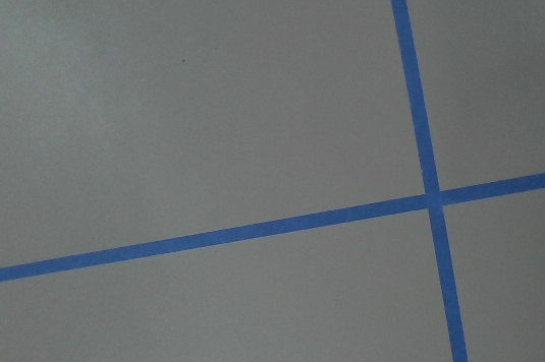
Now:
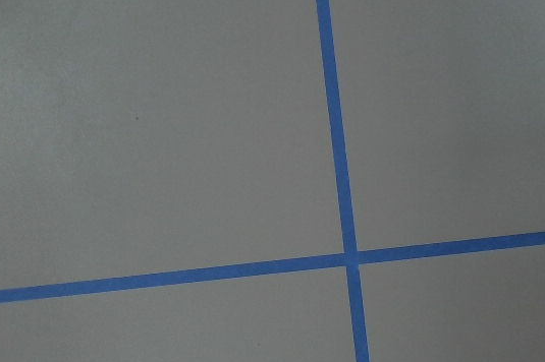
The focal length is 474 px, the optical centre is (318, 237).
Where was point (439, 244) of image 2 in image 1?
[535, 176]
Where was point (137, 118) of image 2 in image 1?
[183, 60]
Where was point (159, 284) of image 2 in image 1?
[223, 241]
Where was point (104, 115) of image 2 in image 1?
[147, 60]
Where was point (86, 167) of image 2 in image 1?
[133, 119]
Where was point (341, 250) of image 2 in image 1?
[422, 191]
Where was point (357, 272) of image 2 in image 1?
[440, 214]
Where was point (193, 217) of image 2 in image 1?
[253, 165]
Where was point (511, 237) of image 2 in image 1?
out of view
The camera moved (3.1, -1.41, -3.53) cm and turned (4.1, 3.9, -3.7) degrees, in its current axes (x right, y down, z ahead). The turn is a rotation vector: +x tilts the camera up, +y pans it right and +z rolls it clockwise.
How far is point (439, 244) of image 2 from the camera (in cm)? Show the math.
Match in image 1: (535, 176)
Lens distortion: small
With the camera's turn undone = (535, 176) rotated by (-4.1, -3.9, 3.7) degrees = (498, 224)
Parallax in x = 498 - 439 = 59 px
Pixels from centre = 498 - 318 = 180 px
Depth = (focal length * move right - pixels from centre * move ahead) / parallax = (474 * 3.1 - 180 * (-3.53)) / 59 = (1469.4 - (-635.4)) / 59 = 2104.8 / 59 = 35.7 cm
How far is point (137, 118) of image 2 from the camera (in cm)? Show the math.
Match in image 1: (183, 60)
Lens distortion: small
With the camera's turn undone = (183, 60) rotated by (-4.1, -3.9, 3.7) degrees = (162, 85)
Parallax in y = 85 - 118 = -33 px
Pixels from centre = 85 - 237 = -152 px
Depth = (focal length * move down - pixels from centre * move ahead) / parallax = (474 * (-1.41) - (-152) * (-3.53)) / (-33) = (-668.34 - 536.56) / (-33) = -1204.9 / (-33) = 36.5 cm
